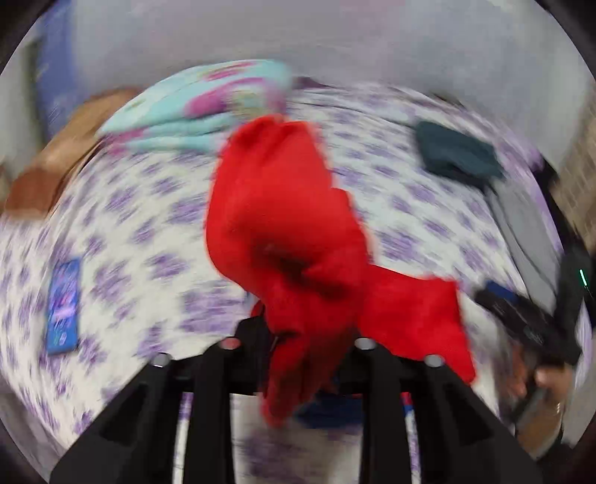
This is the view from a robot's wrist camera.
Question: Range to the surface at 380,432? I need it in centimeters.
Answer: I'd estimate 4.0 cm.

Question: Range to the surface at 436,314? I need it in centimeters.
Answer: I'd estimate 21.4 cm.

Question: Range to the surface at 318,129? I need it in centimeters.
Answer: I'd estimate 53.2 cm.

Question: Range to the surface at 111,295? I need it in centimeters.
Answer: I'd estimate 21.7 cm.

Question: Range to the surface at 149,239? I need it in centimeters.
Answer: I'd estimate 27.4 cm.

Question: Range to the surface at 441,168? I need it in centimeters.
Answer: I'd estimate 43.0 cm.

